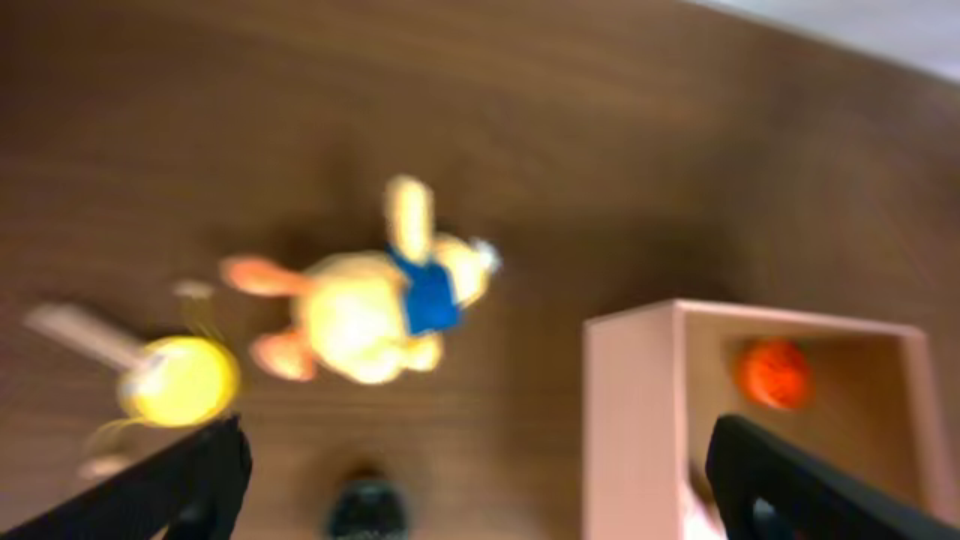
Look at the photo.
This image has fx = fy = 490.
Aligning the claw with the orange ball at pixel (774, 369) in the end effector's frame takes 9 inches right and 6 inches down.
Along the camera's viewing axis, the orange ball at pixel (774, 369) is 15 inches out.
